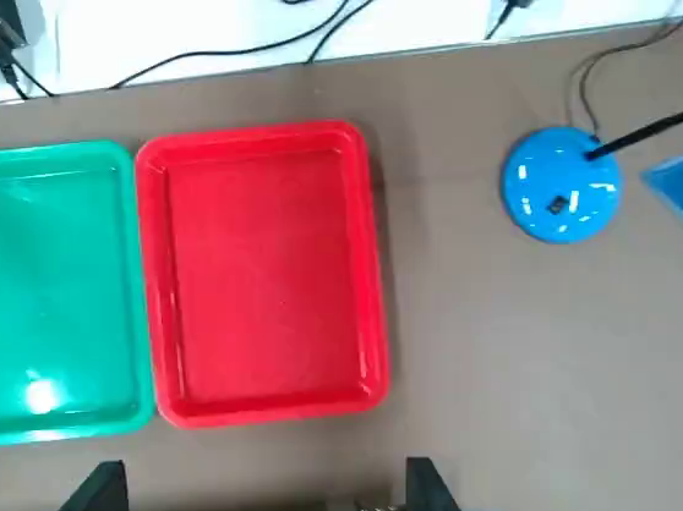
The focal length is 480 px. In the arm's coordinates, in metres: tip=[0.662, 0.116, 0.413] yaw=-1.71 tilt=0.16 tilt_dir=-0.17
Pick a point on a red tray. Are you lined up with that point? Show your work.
Red tray: pixel (260, 268)
Going straight down, the gripper lands at: (289, 355)
Offset right in the picture ≈ -0.035 m
Offset up in the picture ≈ 0.103 m
Picture right, in the arm's axes = (cos(yaw), sin(yaw)) = (cos(-1.71), sin(-1.71)) = (-0.139, -0.990)
Picture up, in the arm's axes = (-sin(yaw), cos(yaw)) = (0.990, -0.139)
Move = offset right * picture right + offset up * picture up = -0.035 * (-0.139, -0.990) + 0.103 * (0.990, -0.139) = (0.107, 0.020) m
New position = tip + move = (0.662, 0.116) + (0.107, 0.020) = (0.769, 0.136) m
Distance to move = sqrt(0.107^2 + 0.020^2) = 0.109 m
Lined up (within 0.02 m)? 0.109 >= 0.02, so no
